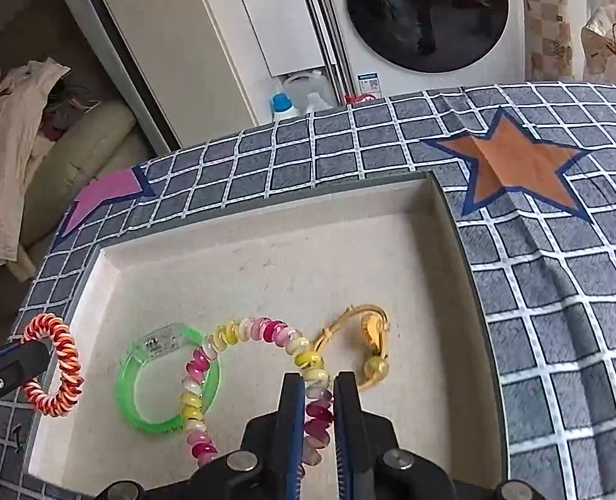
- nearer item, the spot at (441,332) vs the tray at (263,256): the spot at (441,332)
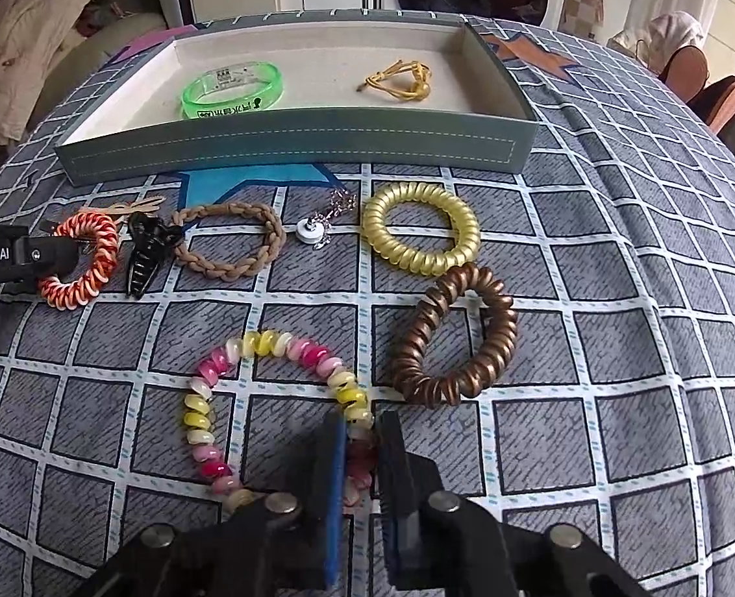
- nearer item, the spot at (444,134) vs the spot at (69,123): the spot at (444,134)
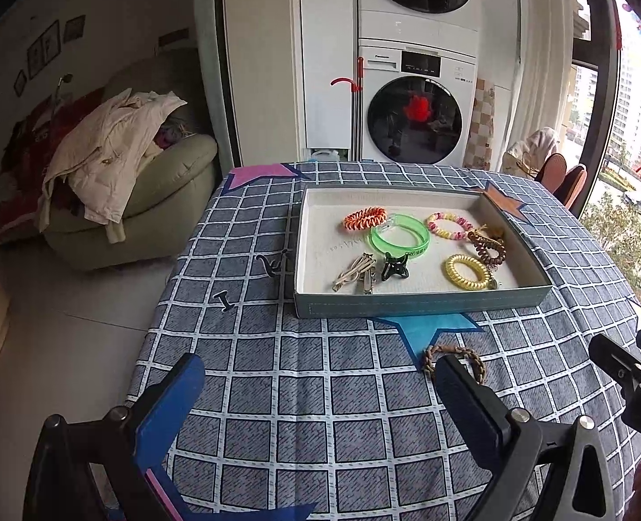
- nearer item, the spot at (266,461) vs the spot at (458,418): the spot at (458,418)
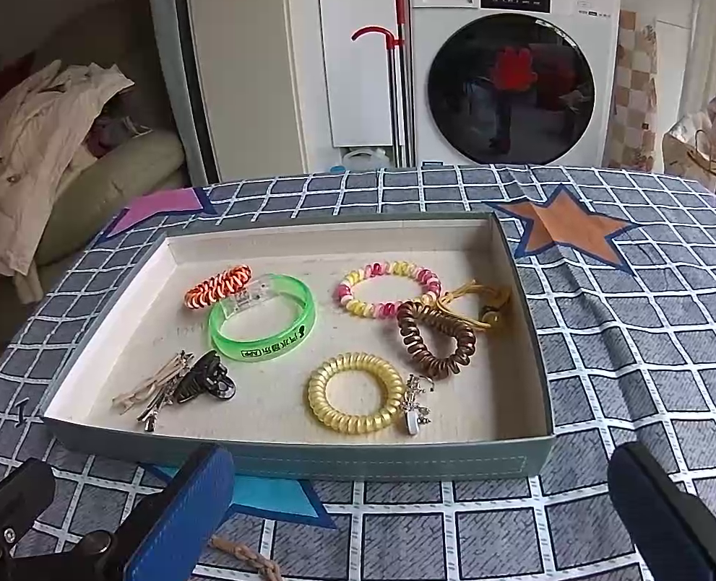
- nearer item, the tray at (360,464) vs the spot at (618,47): the tray at (360,464)
